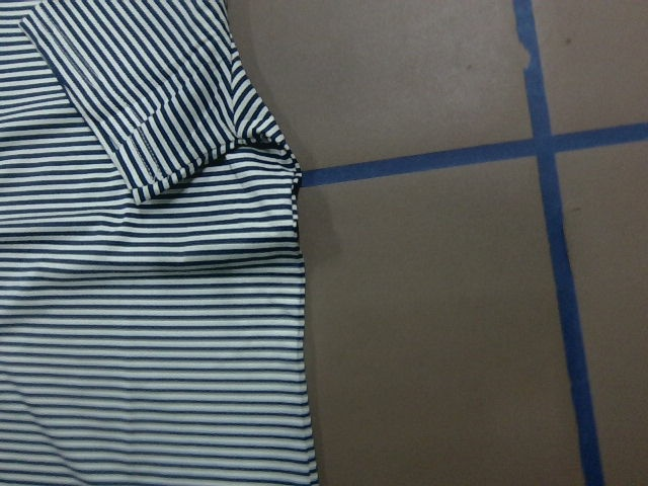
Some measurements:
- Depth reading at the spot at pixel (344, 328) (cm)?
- Maybe 26.8 cm.
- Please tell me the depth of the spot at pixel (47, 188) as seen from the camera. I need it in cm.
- Around 29.8 cm.
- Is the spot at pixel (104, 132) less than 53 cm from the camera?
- yep
